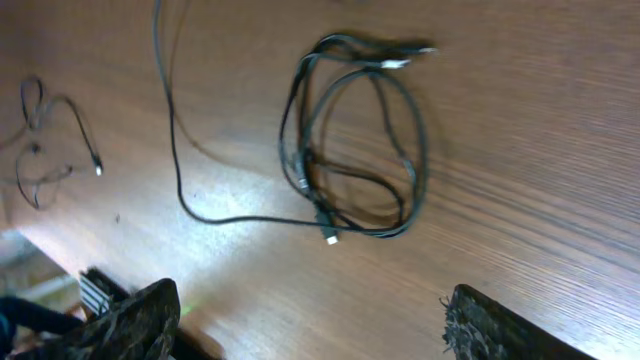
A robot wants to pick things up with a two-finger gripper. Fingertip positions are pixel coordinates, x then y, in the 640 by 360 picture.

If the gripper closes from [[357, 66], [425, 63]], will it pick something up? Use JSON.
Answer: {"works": false, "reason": "slips"}

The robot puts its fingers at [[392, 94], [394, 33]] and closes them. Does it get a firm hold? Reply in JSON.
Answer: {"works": true}

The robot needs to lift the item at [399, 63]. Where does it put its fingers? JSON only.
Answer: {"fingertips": [[387, 92], [388, 36]]}

